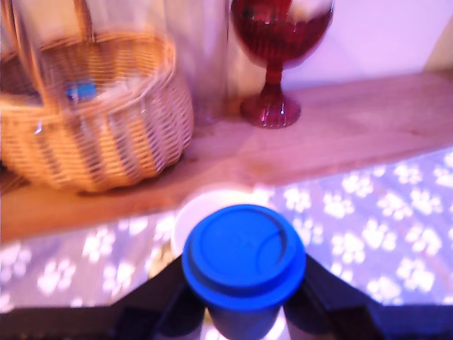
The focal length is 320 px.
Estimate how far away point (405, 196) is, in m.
0.356
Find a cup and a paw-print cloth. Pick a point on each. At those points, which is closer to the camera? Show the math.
Cup: at (244, 258), depth ≈ 8.9 cm
Paw-print cloth: at (376, 224), depth ≈ 32.9 cm
Compare the depths: 8.9 < 32.9
Closer to the camera: cup
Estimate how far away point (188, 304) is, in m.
0.091
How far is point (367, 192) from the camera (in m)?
0.361
